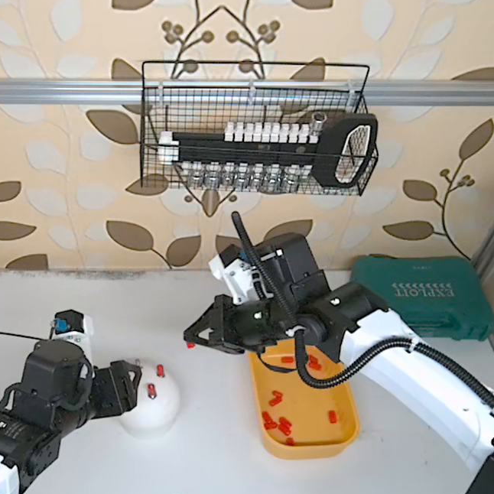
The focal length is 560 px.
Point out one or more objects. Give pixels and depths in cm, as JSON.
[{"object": "green plastic tool case", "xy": [437, 296], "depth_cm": 111.9}, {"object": "socket set rail black", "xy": [339, 151], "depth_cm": 85.5}]
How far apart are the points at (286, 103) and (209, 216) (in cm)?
28.4
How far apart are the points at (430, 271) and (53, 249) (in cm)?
79.8
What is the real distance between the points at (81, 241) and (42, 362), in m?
0.642
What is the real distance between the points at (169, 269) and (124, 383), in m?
0.574
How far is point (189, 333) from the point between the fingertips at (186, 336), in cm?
1.4
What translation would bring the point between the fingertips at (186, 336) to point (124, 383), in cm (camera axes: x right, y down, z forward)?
-8.3, 6.1, -8.3
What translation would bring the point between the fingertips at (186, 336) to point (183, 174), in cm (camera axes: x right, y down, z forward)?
-0.3, -25.2, 6.5
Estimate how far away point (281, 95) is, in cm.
92.2
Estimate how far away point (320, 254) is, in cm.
123.2
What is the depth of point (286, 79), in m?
0.938
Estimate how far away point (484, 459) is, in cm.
48.9
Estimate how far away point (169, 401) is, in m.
0.919
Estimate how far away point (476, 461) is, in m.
0.499
